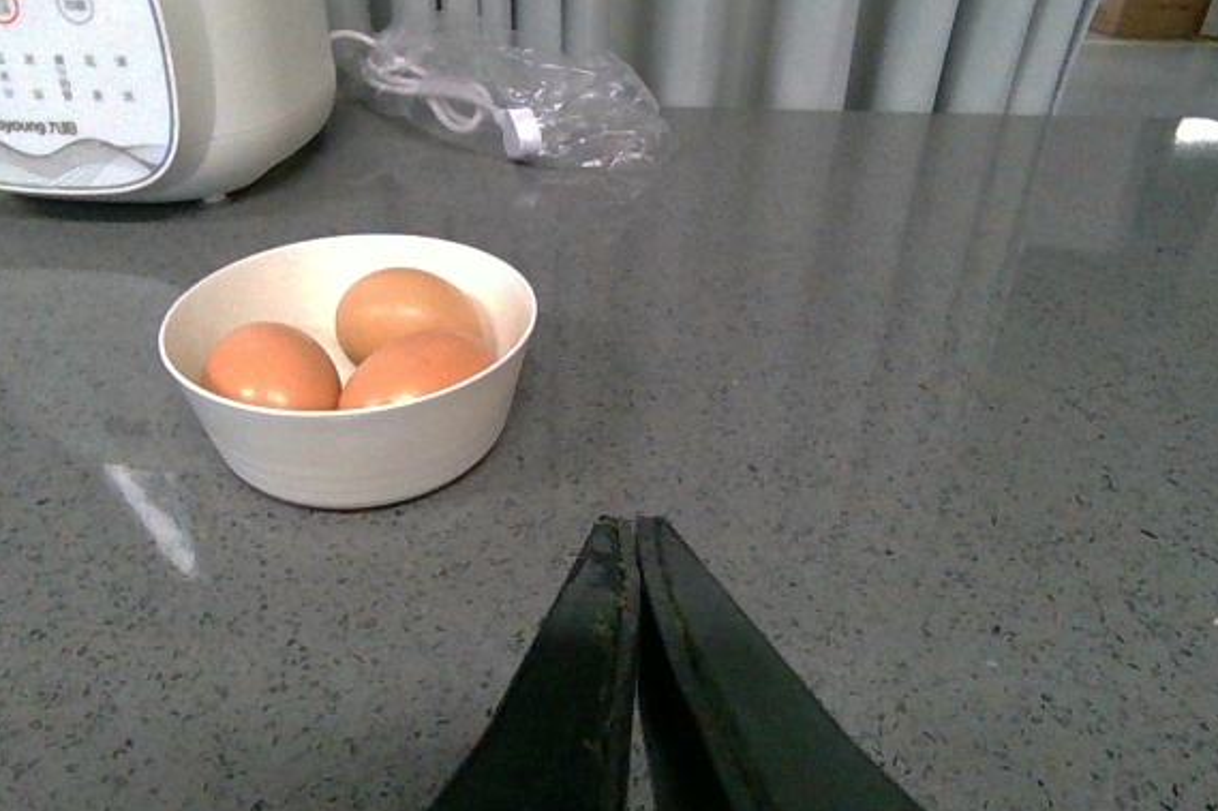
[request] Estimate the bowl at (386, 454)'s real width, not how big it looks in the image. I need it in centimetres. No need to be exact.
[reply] 10 cm
